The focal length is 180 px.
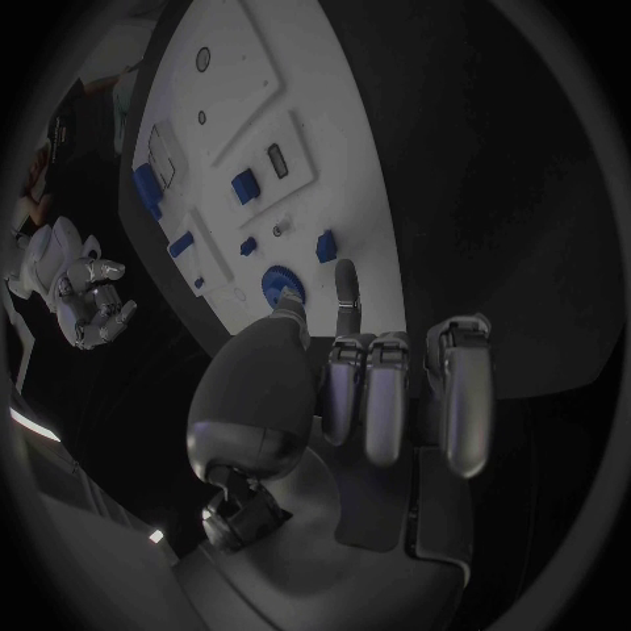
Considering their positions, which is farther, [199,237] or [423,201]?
[199,237]

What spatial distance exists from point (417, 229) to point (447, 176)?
44mm

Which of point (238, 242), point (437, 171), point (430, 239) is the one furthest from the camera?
point (238, 242)

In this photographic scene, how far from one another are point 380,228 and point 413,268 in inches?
1.82

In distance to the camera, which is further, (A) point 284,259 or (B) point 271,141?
(A) point 284,259

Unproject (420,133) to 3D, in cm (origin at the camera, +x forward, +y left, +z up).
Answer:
(8.9, -7.3, 10.5)

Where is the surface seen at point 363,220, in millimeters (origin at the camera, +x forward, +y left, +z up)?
(142, -39, 66)

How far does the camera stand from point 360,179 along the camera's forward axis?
0.403ft

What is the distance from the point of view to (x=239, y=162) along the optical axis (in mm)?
137

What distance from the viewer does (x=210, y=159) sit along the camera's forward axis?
143 millimetres

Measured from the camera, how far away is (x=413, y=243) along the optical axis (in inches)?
5.52

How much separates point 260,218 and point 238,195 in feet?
0.138

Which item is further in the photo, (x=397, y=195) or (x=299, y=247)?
(x=299, y=247)

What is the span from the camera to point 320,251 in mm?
147

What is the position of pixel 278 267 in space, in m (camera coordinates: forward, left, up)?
(0.208, 0.048, 0.046)

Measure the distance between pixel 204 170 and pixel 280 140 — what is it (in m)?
0.117

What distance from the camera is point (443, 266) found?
13.8 cm

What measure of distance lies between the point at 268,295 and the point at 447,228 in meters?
0.205

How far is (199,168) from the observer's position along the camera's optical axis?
0.529 ft

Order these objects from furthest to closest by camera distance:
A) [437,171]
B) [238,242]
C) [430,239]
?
[238,242]
[430,239]
[437,171]

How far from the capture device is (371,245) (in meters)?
0.153

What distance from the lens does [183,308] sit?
0.463 meters

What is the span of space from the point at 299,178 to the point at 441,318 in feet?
0.594
